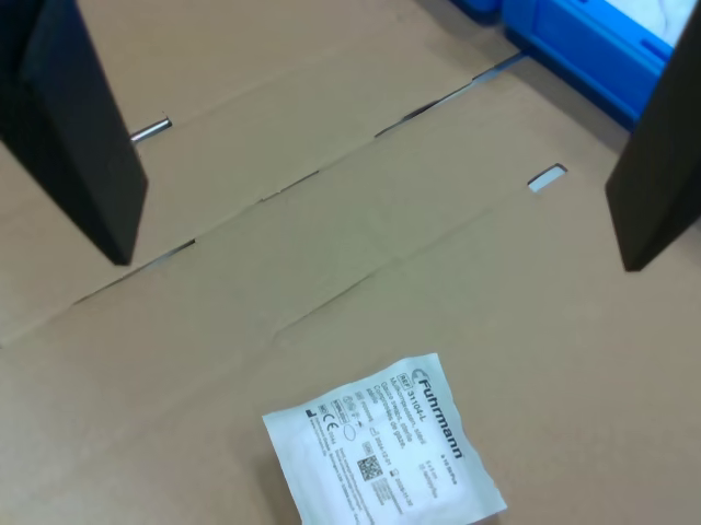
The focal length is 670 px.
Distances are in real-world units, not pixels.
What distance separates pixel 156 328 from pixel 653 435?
0.775ft

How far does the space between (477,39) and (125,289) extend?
0.28 m

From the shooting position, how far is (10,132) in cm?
8.7

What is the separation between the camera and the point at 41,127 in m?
0.09

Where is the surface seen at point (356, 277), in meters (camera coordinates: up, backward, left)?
(-0.008, -0.348, -0.002)

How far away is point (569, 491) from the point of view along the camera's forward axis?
0.965 feet

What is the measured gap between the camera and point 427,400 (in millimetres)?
288

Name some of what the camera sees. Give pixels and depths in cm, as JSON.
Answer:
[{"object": "cotton packet", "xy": [385, 455], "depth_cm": 27.4}]

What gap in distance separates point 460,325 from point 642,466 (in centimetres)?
10.1

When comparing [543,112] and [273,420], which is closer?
[273,420]

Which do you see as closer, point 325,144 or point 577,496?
point 577,496

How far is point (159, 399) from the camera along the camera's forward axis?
0.31 metres

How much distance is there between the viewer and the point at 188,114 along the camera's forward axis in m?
0.41

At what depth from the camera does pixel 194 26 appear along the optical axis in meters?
0.45

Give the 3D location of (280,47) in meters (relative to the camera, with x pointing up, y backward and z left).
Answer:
(0.138, -0.439, 0.047)

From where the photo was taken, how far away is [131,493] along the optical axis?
0.29 m

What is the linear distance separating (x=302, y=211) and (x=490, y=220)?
103 millimetres

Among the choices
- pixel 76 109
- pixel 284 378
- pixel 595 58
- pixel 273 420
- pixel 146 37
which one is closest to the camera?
pixel 76 109
